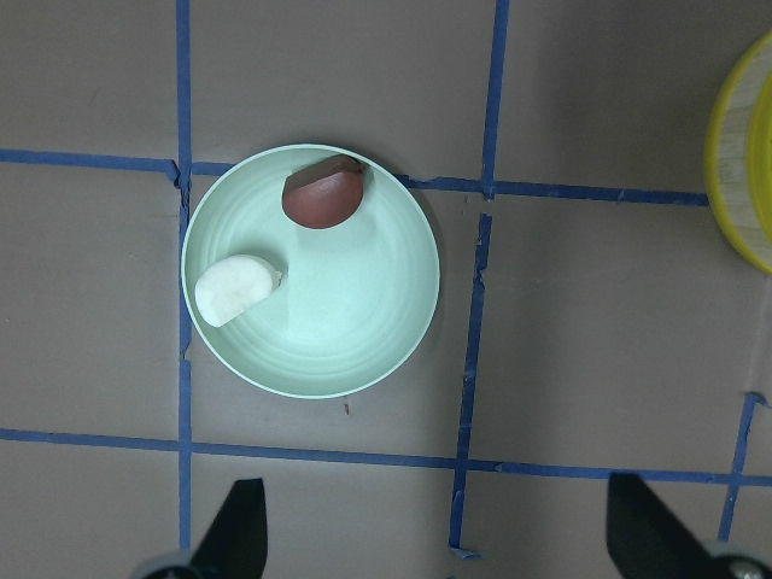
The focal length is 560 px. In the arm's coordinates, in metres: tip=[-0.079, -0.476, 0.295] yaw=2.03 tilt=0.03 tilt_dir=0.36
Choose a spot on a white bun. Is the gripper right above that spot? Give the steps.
White bun: at (235, 290)
Where the gripper would land: (408, 312)
Error right in the image ~ -0.127 m
Error up in the image ~ 0.025 m
Image right, in the arm's axes = (cos(yaw), sin(yaw)) = (cos(2.03), sin(2.03)) = (-0.443, 0.896)
Image up, in the arm's axes = (-sin(yaw), cos(yaw)) = (-0.896, -0.443)
Move = error right * image right + error up * image up = -0.127 * (-0.443, 0.896) + 0.025 * (-0.896, -0.443) = (0.034, -0.125) m
Goal = tip + move = (-0.079, -0.476) + (0.034, -0.125) = (-0.045, -0.601) m
Distance to move = sqrt(0.034**2 + (-0.125)**2) = 0.130 m
Lined up (within 0.02 m)? 0.130 >= 0.02, so no
